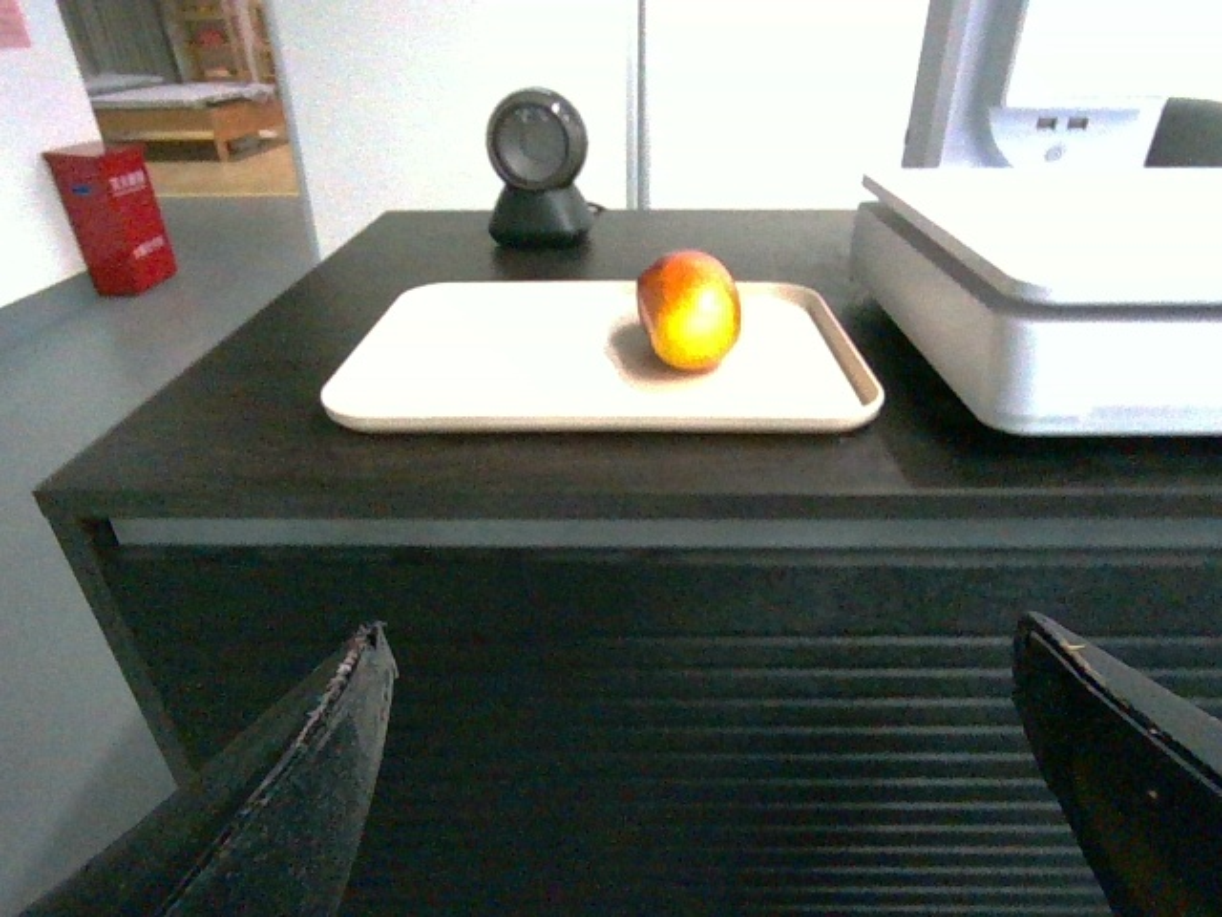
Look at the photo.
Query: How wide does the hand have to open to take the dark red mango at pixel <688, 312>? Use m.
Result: about 0.059 meters
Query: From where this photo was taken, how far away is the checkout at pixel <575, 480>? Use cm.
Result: about 36.5 centimeters
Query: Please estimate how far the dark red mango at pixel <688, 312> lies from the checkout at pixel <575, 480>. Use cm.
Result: about 13.5 centimeters
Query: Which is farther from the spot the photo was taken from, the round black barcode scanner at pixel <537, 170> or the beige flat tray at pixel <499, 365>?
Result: the round black barcode scanner
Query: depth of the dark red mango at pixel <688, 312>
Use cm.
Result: about 43.9 centimeters
